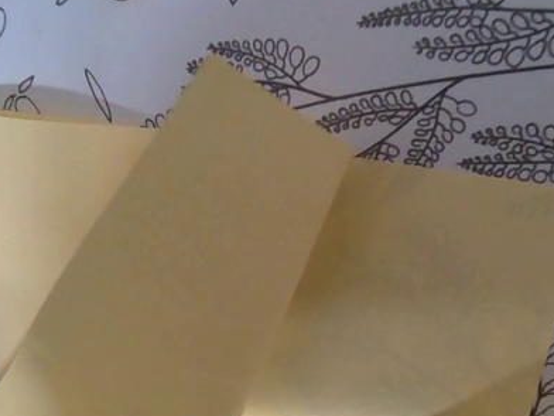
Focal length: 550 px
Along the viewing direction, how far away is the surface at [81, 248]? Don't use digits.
nine centimetres
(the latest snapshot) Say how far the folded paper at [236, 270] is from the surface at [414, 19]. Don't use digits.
four centimetres
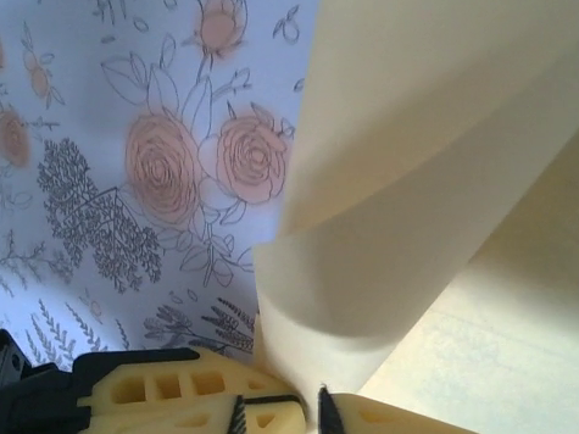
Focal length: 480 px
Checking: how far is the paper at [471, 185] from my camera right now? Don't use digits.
eleven centimetres
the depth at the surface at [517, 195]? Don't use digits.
ten centimetres
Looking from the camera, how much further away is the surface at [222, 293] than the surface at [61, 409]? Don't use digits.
three centimetres
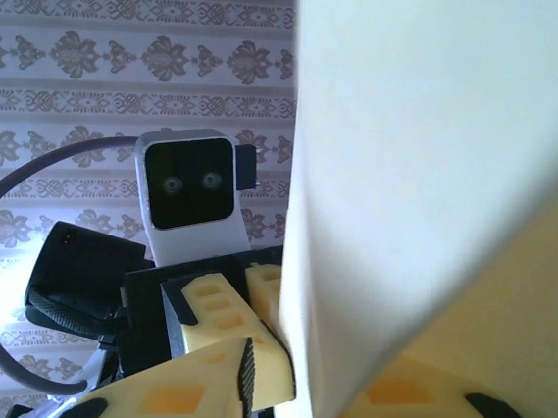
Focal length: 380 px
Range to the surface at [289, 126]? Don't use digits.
sixty-five centimetres
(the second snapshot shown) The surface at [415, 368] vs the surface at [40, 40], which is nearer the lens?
the surface at [415, 368]
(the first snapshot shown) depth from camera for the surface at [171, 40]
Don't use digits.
eight centimetres
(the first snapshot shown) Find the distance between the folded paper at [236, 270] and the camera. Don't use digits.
eight centimetres
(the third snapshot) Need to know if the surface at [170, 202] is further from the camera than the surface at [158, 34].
no
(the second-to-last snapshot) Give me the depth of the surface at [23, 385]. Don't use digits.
fourteen centimetres
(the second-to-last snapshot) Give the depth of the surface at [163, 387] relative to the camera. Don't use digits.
fifteen centimetres
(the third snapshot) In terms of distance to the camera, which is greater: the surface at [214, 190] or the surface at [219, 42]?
the surface at [219, 42]
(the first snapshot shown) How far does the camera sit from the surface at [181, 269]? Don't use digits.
nine centimetres
